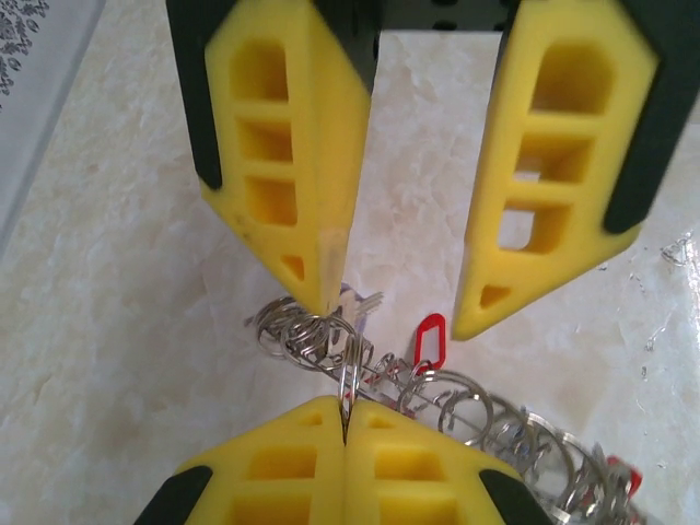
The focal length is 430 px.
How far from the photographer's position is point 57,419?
360 millimetres

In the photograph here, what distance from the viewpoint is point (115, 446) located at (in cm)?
33.5

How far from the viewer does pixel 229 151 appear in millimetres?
81

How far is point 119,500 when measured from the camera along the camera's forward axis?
31.9 cm

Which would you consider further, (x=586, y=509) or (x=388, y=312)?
(x=388, y=312)

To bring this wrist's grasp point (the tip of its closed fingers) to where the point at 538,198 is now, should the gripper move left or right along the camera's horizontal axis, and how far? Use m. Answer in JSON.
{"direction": "right", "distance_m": 0.031}

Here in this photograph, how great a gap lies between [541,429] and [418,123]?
247 millimetres

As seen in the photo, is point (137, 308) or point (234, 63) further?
point (137, 308)

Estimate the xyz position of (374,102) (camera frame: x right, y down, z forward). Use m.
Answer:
(0.028, -0.145, 0.379)

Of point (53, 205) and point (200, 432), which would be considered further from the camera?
point (53, 205)

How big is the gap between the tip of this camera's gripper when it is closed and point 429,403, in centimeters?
20.2

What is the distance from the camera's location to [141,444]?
329mm

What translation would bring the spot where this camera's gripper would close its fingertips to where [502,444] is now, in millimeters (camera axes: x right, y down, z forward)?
(96, 74, 165)

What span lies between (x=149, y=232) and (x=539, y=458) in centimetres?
36.4

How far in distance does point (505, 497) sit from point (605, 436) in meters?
0.239

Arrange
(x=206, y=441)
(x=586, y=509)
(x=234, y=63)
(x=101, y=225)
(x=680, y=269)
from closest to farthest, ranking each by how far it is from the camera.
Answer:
(x=234, y=63) < (x=586, y=509) < (x=680, y=269) < (x=206, y=441) < (x=101, y=225)

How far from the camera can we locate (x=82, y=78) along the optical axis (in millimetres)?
523

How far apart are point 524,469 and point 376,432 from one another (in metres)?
0.222

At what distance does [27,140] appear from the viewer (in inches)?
20.01

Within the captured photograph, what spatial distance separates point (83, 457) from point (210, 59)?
1.228 feet

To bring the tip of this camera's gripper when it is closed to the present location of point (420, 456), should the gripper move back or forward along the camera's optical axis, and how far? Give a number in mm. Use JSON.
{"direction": "back", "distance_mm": 22}

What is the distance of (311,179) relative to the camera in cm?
7.9

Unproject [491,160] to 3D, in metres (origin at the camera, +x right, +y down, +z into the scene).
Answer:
(0.024, -0.017, 0.069)

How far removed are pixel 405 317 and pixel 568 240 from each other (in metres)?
0.236

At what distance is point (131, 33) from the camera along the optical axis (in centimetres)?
52.6

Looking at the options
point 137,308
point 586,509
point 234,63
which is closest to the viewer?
point 234,63

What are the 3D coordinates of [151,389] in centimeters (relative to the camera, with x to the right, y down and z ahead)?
(-15.4, 9.9, 34.4)
